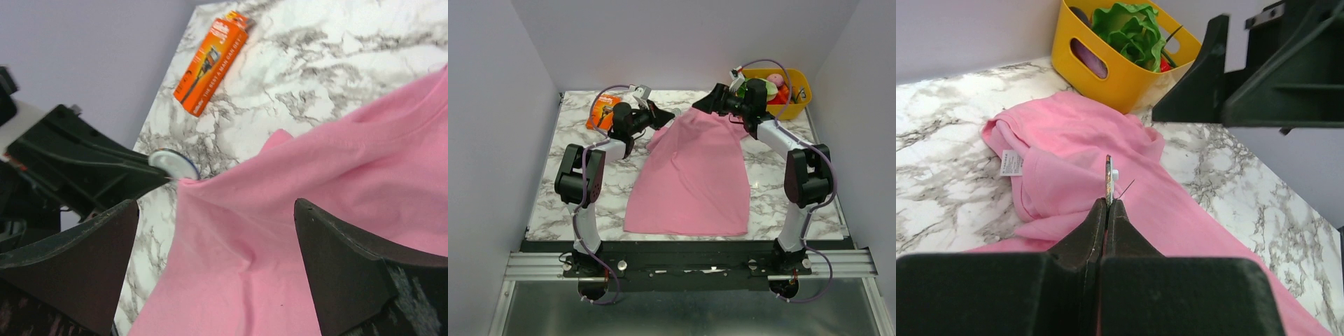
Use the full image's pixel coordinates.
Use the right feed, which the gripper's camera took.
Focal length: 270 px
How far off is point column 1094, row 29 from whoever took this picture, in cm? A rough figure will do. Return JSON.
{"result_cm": 41}
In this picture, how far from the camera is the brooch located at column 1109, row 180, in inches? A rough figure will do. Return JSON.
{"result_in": 6}
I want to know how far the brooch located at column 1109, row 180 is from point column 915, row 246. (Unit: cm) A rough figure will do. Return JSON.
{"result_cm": 21}
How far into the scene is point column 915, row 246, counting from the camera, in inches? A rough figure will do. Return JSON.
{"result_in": 10}
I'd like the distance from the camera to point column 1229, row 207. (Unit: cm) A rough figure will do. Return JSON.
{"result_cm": 50}
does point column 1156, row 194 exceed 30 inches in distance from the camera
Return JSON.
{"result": false}
